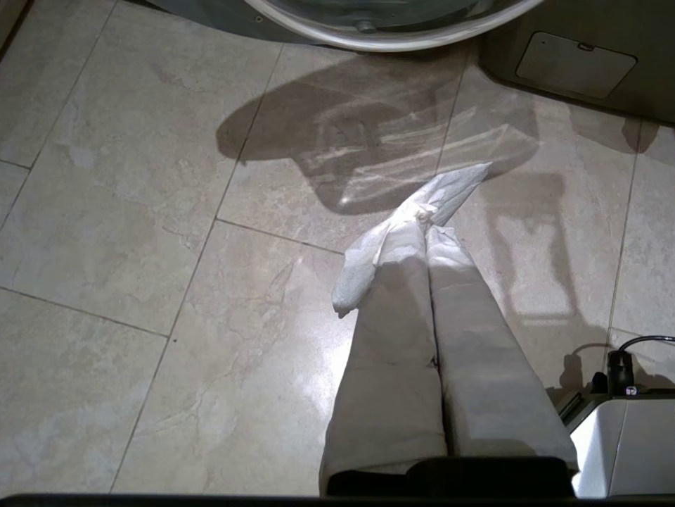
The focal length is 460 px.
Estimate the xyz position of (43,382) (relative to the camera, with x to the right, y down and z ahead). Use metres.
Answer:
(-0.458, 0.202, 0.751)

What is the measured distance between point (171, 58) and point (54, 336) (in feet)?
1.74

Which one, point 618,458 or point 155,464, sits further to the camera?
point 155,464

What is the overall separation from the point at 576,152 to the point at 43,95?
38.29 inches

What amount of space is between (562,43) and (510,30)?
8.3 centimetres

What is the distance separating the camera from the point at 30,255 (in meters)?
0.80

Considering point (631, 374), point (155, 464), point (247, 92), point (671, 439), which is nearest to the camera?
point (671, 439)

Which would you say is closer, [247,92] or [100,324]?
[100,324]

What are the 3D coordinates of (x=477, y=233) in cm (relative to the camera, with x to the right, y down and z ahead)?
(23.8, -3.5, 75.9)

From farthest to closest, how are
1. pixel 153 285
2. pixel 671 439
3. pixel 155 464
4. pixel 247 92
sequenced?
pixel 247 92
pixel 153 285
pixel 155 464
pixel 671 439

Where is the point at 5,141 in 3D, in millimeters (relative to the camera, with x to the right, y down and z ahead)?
(-584, -197, 860)

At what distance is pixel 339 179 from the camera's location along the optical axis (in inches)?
31.55

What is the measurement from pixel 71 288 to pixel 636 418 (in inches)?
32.61

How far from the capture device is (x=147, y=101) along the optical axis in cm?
86.4

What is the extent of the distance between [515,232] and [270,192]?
1.405 ft

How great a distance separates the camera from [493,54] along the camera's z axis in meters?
0.77

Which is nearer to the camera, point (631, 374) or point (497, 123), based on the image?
point (631, 374)

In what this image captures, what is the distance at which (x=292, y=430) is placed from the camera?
27.66 inches

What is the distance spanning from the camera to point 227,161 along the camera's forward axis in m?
0.82

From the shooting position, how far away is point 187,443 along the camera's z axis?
71.1 centimetres

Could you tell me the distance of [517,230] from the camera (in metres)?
0.75

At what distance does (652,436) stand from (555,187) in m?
0.46

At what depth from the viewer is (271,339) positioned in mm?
740
